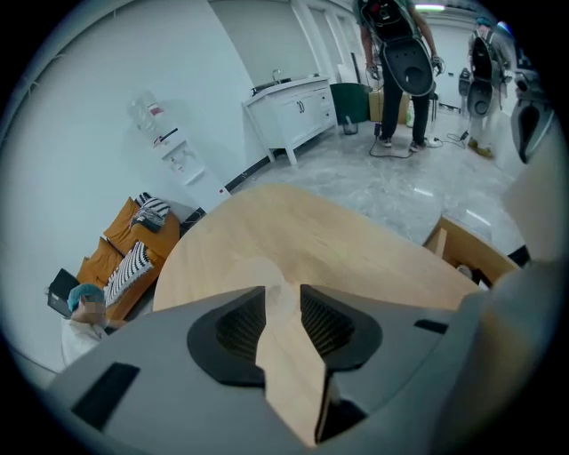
Prompt: For pixel (292, 267) and pixel (325, 277), how much farther from the camera is the first?
[a] 3 cm
[b] 1 cm
Response: a

Prompt: Camera distance of pixel (212, 211)?
[a] 22 cm
[b] 73 cm
[c] 40 cm
[d] 135 cm
Response: c

Prompt: What depth does the camera see pixel (319, 121) at?
[a] 512 cm
[b] 257 cm
[c] 129 cm
[d] 65 cm
Response: c

Prompt: What depth does the camera see pixel (290, 239) at?
[a] 23 cm
[b] 11 cm
Response: a

